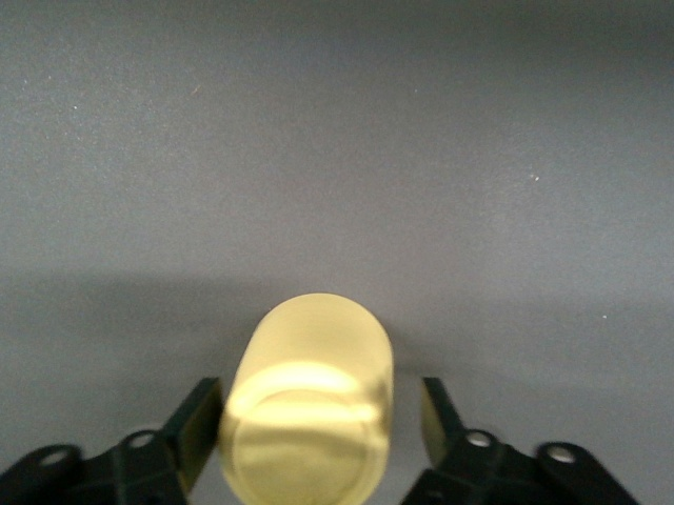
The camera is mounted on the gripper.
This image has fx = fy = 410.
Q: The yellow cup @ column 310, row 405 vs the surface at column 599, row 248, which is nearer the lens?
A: The yellow cup @ column 310, row 405, by the look of it.
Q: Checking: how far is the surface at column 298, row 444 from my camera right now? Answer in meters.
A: 0.128 meters from the camera.
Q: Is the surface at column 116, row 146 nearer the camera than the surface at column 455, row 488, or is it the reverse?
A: The closer one is the surface at column 455, row 488.
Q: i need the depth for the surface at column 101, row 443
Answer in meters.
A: Roughly 0.215 meters.
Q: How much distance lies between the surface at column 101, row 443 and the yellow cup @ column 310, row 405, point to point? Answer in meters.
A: The distance is about 0.157 meters.
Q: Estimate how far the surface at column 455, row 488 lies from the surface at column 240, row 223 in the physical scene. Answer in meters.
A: My estimate is 0.159 meters.
